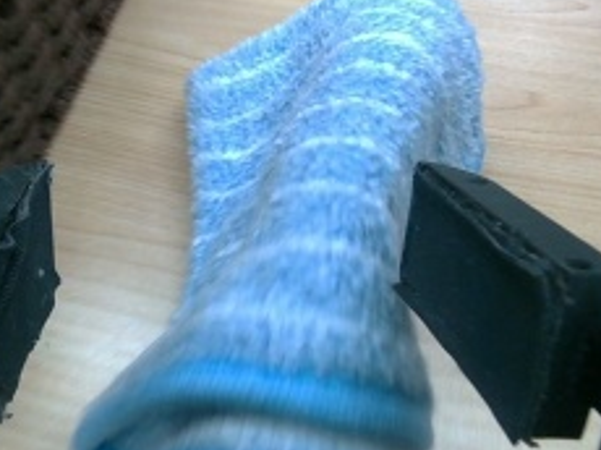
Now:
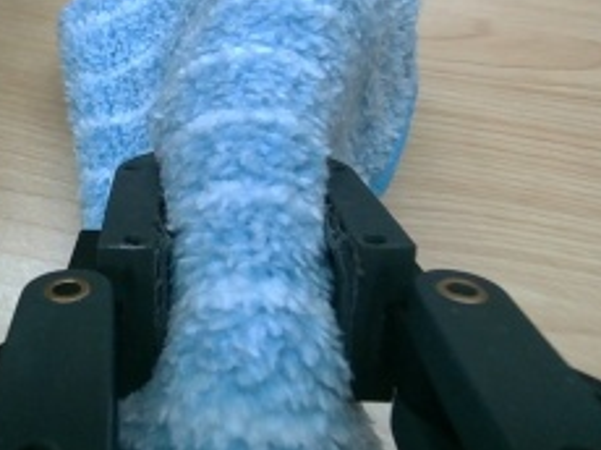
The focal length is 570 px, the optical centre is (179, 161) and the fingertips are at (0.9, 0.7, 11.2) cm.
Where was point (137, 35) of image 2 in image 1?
[249, 96]
